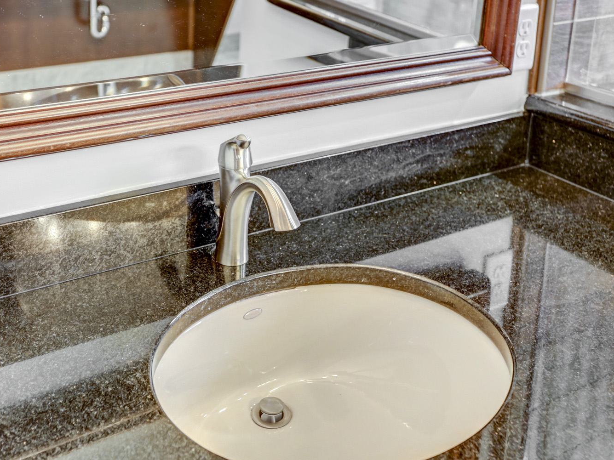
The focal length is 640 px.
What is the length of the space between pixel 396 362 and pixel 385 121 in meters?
0.41

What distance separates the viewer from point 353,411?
2.84ft

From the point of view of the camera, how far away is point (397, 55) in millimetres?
1011

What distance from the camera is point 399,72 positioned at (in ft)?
3.32

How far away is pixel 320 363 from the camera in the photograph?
0.93 metres

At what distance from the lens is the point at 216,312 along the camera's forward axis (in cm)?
85

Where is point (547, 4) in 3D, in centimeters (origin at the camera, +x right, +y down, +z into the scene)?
(42, -40, 113)

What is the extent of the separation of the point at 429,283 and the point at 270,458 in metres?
0.31

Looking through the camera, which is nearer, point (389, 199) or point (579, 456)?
point (579, 456)

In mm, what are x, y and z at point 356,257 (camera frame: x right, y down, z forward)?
(71, 39, 931)

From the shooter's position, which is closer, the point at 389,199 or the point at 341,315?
the point at 341,315

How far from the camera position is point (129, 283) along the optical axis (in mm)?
866

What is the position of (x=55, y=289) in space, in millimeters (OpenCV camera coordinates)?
(-339, 81, 855)

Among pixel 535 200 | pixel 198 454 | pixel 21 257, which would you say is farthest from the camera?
pixel 535 200

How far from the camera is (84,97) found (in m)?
0.80

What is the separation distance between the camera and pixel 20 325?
0.78 meters

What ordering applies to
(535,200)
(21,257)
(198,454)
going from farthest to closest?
(535,200)
(21,257)
(198,454)

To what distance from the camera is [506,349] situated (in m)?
0.76

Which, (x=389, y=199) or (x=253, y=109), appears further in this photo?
(x=389, y=199)

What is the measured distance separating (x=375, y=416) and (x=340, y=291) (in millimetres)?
176

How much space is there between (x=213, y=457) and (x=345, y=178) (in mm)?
568

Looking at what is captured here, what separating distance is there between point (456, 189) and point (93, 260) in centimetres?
64

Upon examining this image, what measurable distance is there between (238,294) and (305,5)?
0.43 meters
